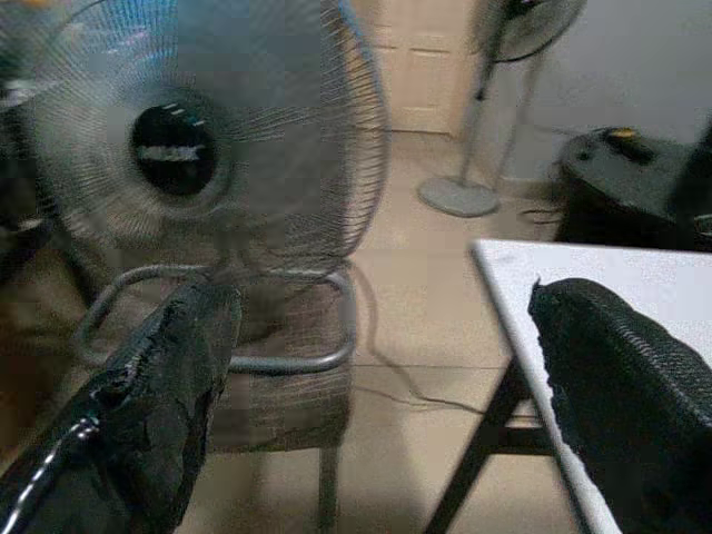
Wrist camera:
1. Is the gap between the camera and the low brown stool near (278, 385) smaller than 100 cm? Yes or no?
yes
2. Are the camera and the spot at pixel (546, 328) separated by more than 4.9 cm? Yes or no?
yes
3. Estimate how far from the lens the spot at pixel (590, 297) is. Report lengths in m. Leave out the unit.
0.081
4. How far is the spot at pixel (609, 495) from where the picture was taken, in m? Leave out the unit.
0.075
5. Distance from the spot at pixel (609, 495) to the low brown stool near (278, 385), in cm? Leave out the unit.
52.0
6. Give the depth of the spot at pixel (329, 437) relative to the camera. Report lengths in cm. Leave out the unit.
58.7
